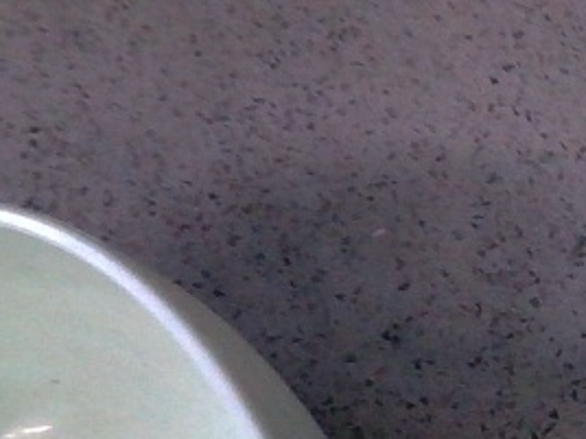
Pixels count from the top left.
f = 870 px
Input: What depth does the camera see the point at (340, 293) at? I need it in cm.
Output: Estimated at 18.5 centimeters.
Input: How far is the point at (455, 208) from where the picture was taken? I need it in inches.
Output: Somewhere near 7.4 inches.
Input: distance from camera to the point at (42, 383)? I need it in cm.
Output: Approximately 15.9 centimeters.
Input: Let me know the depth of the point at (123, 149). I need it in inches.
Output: Approximately 8.2 inches.
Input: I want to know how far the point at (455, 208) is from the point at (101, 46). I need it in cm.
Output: Close to 9.6 centimeters.
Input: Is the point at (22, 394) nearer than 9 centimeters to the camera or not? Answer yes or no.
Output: No
